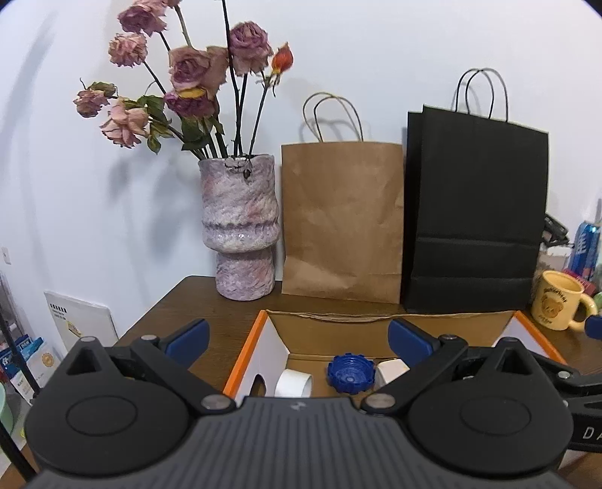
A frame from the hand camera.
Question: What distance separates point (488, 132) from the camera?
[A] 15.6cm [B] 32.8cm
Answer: [B]

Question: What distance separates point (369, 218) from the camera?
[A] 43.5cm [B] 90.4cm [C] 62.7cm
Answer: [A]

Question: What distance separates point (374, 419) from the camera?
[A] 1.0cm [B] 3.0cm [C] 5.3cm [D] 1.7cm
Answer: [C]

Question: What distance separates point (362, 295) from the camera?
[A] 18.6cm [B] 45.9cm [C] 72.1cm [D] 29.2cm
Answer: [B]

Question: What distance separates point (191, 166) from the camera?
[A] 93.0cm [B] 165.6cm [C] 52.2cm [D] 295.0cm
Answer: [C]

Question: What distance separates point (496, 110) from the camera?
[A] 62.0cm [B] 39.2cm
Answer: [B]

